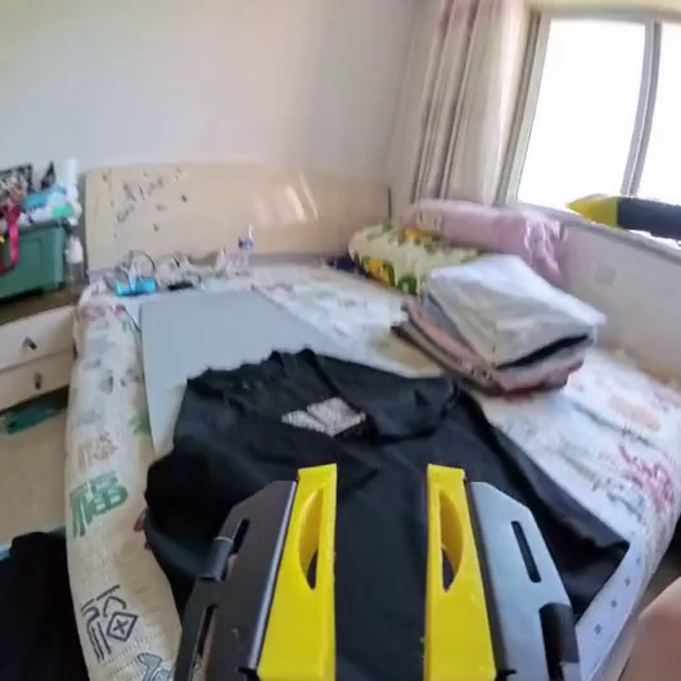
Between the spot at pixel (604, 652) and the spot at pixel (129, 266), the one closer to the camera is the spot at pixel (604, 652).
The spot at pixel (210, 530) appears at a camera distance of 32 cm.
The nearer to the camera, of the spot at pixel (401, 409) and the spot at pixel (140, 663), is the spot at pixel (140, 663).
